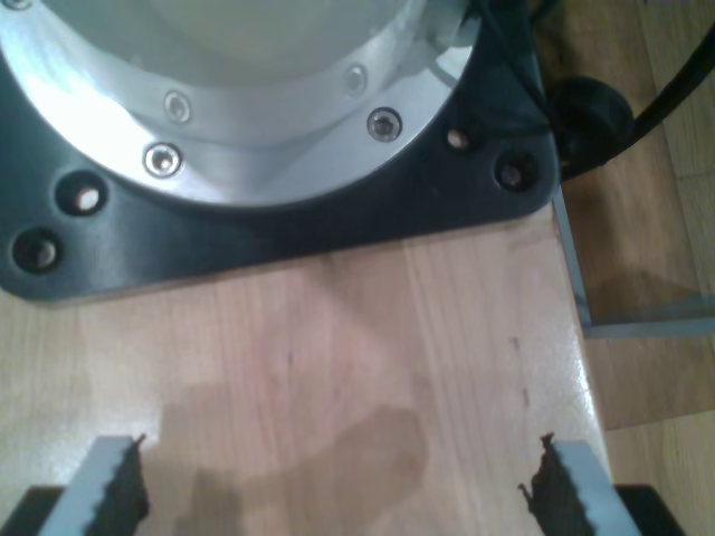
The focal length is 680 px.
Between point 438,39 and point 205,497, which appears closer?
point 438,39

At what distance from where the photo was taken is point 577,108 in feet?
0.558

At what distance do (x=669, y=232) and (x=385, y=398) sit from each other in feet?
2.570

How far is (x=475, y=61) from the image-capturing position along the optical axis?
166 mm

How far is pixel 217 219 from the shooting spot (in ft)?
0.518

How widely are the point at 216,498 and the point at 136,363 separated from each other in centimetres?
3.9

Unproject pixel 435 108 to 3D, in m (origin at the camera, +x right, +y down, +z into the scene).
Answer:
(0.018, -0.039, 0.163)

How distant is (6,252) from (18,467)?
5.2 centimetres

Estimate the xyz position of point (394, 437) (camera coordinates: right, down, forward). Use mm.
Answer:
(9, 42, 173)

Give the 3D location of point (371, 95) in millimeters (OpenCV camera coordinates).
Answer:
(2, -33, 128)

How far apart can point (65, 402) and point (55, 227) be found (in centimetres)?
4.3

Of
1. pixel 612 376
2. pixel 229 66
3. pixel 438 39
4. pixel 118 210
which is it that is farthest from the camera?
pixel 612 376

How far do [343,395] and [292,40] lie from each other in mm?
102

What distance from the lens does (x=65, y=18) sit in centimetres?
8.9

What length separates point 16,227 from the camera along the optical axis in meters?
0.165

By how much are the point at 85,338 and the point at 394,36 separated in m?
0.110

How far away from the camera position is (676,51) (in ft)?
2.827

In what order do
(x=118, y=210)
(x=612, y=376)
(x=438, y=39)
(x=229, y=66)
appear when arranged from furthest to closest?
(x=612, y=376)
(x=118, y=210)
(x=438, y=39)
(x=229, y=66)

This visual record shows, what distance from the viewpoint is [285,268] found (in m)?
0.175

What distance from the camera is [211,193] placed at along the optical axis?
0.157 meters

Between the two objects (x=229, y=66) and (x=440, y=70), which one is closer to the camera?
(x=229, y=66)

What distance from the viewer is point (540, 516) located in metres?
0.128
